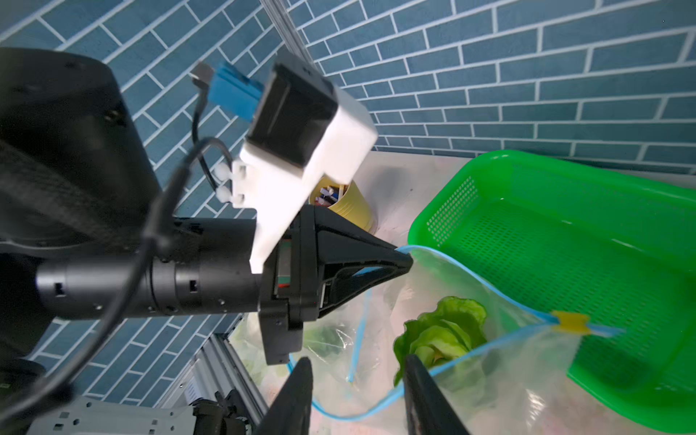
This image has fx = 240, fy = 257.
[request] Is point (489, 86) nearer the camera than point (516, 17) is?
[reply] No.
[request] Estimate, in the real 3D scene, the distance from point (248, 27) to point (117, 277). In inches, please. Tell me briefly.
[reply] 26.8 inches
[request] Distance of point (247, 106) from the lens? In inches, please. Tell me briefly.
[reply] Its depth is about 3.9 inches.
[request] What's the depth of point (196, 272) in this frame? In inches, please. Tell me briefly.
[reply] Point (196, 272) sits about 5.0 inches away.
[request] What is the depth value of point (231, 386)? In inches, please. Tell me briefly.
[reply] Roughly 22.5 inches.
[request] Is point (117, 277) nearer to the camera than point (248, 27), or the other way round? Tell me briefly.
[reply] Should be point (117, 277).
